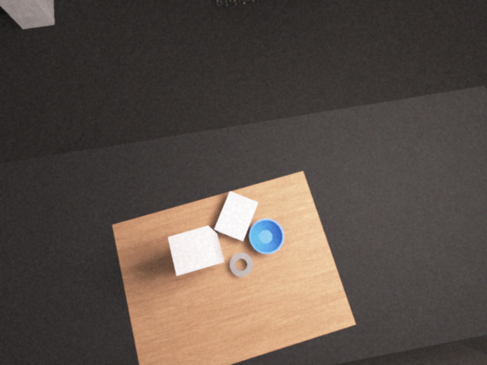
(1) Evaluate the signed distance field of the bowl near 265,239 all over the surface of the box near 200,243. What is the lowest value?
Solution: 3.3 inches
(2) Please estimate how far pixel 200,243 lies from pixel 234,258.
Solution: 9.4 inches
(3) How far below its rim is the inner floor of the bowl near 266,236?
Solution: 1.3 inches
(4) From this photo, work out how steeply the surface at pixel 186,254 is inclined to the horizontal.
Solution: 0 degrees
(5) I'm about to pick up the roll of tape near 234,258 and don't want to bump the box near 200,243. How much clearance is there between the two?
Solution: 0.6 inches
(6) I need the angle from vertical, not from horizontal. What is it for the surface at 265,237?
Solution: 90 degrees
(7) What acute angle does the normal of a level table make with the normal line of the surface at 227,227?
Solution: 0 degrees
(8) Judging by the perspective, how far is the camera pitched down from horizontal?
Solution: 77 degrees
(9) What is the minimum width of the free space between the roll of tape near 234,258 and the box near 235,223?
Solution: 1.2 inches
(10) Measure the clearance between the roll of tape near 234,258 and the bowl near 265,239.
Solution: 1.2 inches
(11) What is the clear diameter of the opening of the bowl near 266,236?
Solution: 3.4 inches
